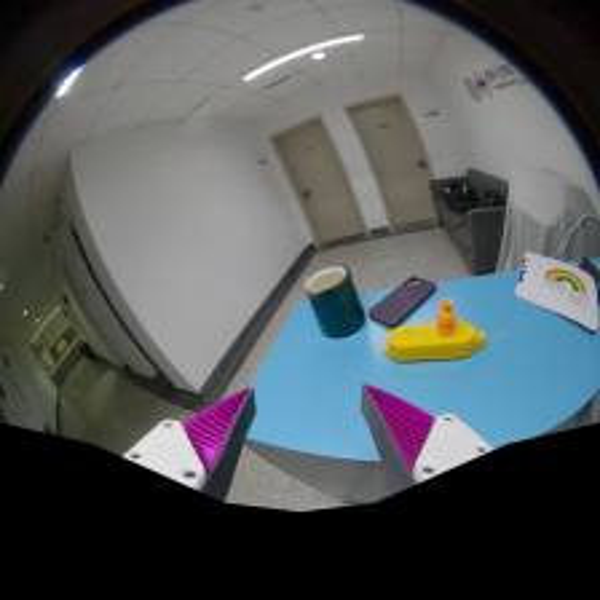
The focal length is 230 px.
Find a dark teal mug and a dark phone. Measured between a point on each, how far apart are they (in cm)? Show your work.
Dark teal mug: pixel (333, 301), depth ~ 42.8 cm
Dark phone: pixel (405, 301), depth ~ 45.8 cm
Offset in the image plane ~ 16.0 cm
Depth offset = 45.8 - 42.8 = 3.0 cm
Total distance = sqrt(offset in the image plane**2 + depth offset**2) = sqrt(16.0**2 + 3.0**2) = 16.3 cm
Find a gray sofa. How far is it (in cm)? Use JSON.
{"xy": [478, 220], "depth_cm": 120.6}
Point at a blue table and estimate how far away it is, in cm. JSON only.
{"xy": [336, 389], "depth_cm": 36.6}
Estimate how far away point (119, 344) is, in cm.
191.0
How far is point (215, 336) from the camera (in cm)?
195.1
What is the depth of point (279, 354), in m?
0.50
